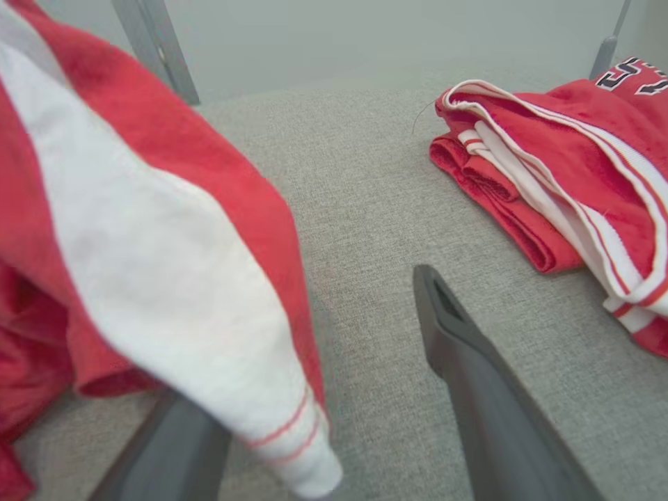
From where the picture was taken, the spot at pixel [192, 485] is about 6 cm away.
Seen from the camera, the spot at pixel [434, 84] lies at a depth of 33 cm.
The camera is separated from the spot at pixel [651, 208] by 16 cm.
